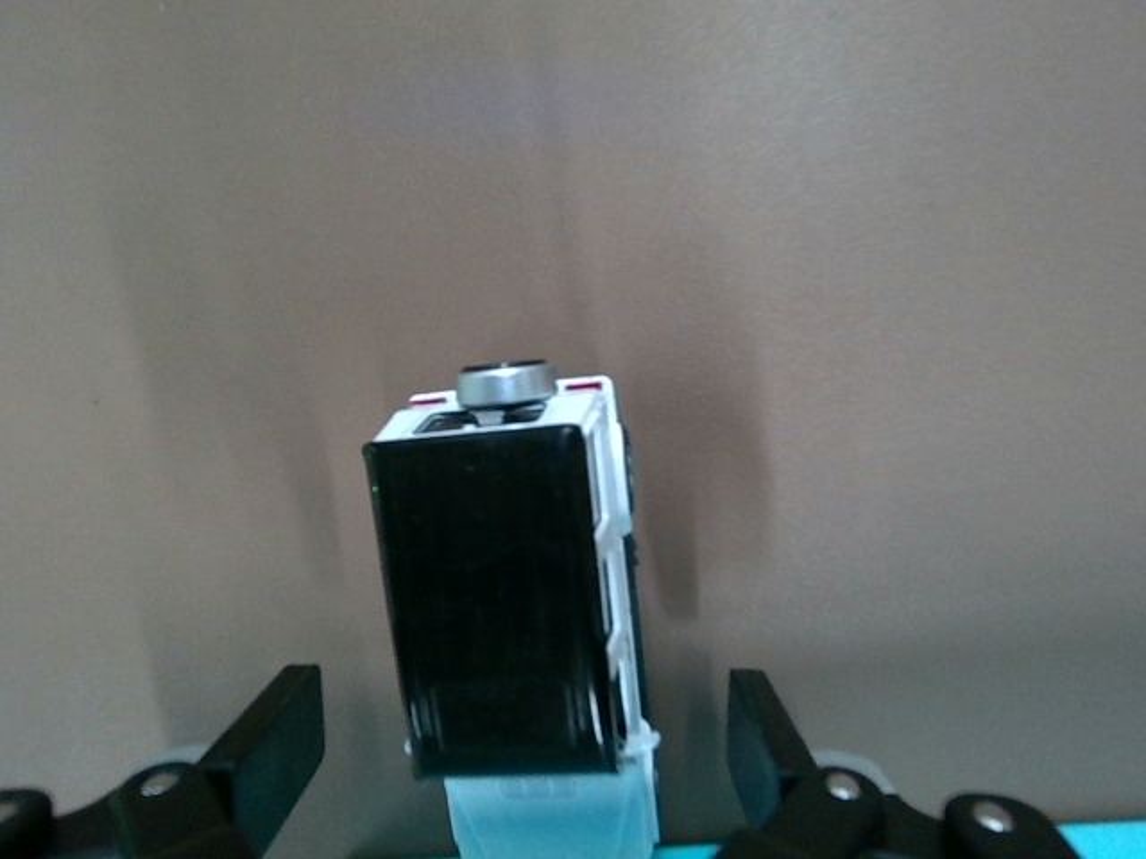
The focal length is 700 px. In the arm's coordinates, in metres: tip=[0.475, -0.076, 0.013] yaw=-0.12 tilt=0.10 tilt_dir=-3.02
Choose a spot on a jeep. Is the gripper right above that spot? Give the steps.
Jeep: at (511, 600)
Where the gripper would land: (531, 684)
Error right in the image ≈ 0.004 m
Error up in the image ≈ 0.038 m
Image right, in the arm's axes = (cos(yaw), sin(yaw)) = (cos(-0.12), sin(-0.12)) = (0.993, -0.120)
Image up, in the arm's axes = (-sin(yaw), cos(yaw)) = (0.120, 0.993)
Move = error right * image right + error up * image up = 0.004 * (0.993, -0.120) + 0.038 * (0.120, 0.993) = (0.009, 0.037) m
Target = tip + move = (0.475, -0.076) + (0.009, 0.037) = (0.484, -0.039) m
Length of the move = sqrt(0.009^2 + 0.037^2) = 0.038 m
Lined up (within 0.02 m)? 0.038 >= 0.02, so no
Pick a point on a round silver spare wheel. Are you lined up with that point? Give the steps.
Round silver spare wheel: at (507, 385)
Where the gripper would land: (531, 684)
Error right in the image ≈ 0.002 m
Error up in the image ≈ 0.073 m
Image right, in the arm's axes = (cos(yaw), sin(yaw)) = (cos(-0.12), sin(-0.12)) = (0.993, -0.120)
Image up, in the arm's axes = (-sin(yaw), cos(yaw)) = (0.120, 0.993)
Move = error right * image right + error up * image up = 0.002 * (0.993, -0.120) + 0.073 * (0.120, 0.993) = (0.011, 0.072) m
Target = tip + move = (0.475, -0.076) + (0.011, 0.072) = (0.486, -0.004) m
Length of the move = sqrt(0.011^2 + 0.072^2) = 0.073 m
Lined up (within 0.02 m)? 0.073 >= 0.02, so no
